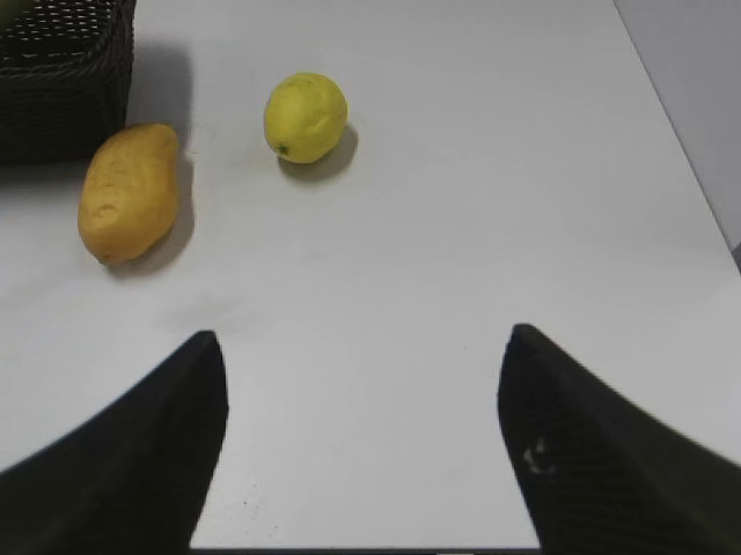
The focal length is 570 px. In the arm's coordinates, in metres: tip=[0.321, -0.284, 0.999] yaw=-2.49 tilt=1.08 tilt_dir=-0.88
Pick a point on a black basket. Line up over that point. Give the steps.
Black basket: pixel (44, 124)
Going straight down, the gripper lands: below the picture
Gap right in the picture ≈ -0.257 m
Gap up in the picture ≈ 0.304 m
Picture right, in the arm's axes = (cos(yaw), sin(yaw)) = (cos(-2.49), sin(-2.49)) = (-0.795, -0.606)
Picture up, in the arm's axes = (-sin(yaw), cos(yaw)) = (0.606, -0.795)
Move = gap right * picture right + gap up * picture up = -0.257 * (-0.795, -0.606) + 0.304 * (0.606, -0.795) = (0.389, -0.086) m
New position = tip + move = (0.321, -0.284) + (0.389, -0.086) = (0.710, -0.370) m
Length of the move = sqrt(0.389^2 + (-0.086)^2) = 0.398 m
Already lined up (within 0.02 m)? 0.398 >= 0.02, so no
